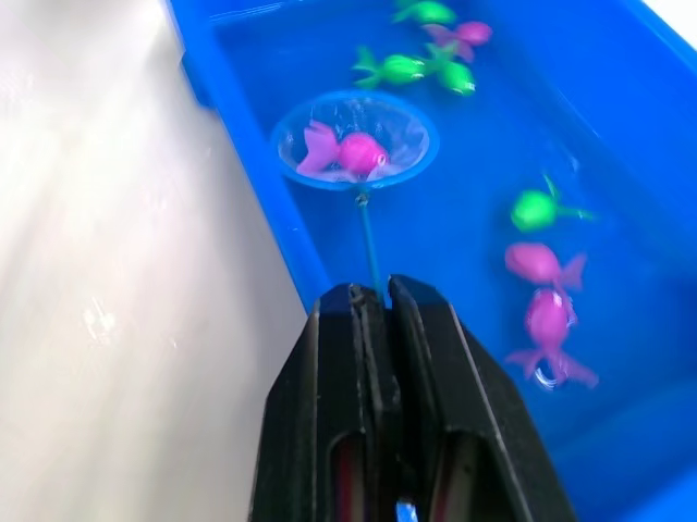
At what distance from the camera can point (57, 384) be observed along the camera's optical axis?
17.9 centimetres

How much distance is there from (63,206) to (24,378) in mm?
86

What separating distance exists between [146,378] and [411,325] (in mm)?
152

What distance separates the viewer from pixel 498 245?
19.4 cm

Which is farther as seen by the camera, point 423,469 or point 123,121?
point 123,121

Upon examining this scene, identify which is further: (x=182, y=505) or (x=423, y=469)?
(x=182, y=505)

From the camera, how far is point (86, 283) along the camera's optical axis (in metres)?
0.20

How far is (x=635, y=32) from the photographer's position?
189mm

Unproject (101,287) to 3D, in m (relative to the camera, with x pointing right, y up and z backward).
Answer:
(-0.116, -0.014, -0.197)

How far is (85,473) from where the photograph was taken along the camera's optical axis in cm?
16.5

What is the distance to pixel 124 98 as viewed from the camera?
9.59 inches

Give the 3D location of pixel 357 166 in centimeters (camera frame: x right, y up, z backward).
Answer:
(0.3, 3.8, -17.9)

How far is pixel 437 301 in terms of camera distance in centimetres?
7.4

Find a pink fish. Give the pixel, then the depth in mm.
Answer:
(345, 151), 182 mm

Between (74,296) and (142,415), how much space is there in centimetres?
6.7

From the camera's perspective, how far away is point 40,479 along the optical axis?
16.4cm
